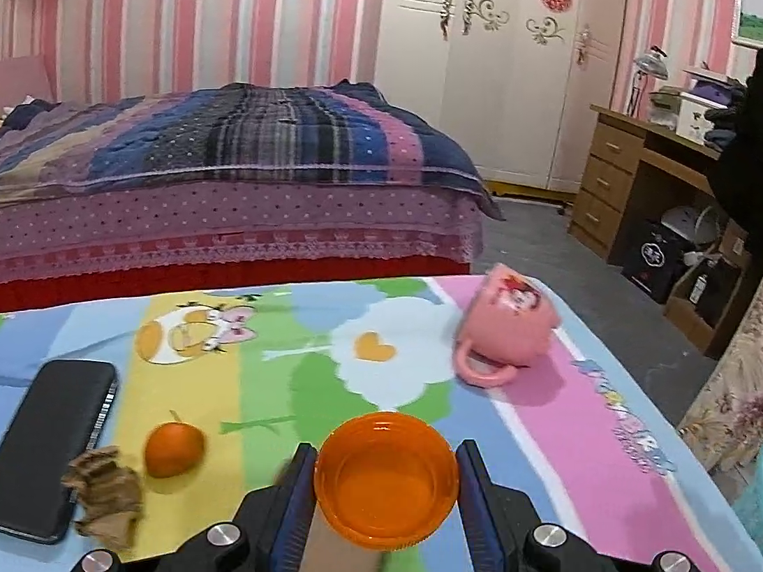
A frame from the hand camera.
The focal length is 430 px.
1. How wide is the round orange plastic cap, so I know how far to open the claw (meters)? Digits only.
0.039
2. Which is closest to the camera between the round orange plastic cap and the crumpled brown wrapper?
round orange plastic cap
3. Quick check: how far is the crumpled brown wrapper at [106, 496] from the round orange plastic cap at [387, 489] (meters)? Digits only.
0.189
